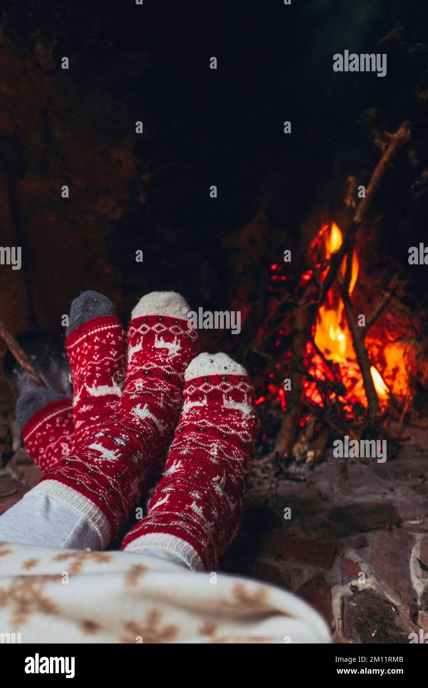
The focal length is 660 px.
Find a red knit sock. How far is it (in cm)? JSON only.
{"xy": [133, 423], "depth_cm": 87.7}
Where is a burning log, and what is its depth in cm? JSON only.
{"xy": [365, 202], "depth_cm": 112.2}
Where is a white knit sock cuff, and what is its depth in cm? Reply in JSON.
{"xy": [76, 506], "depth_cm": 72.2}
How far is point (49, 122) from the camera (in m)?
1.12
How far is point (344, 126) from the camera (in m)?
1.19
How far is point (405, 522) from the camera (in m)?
0.90
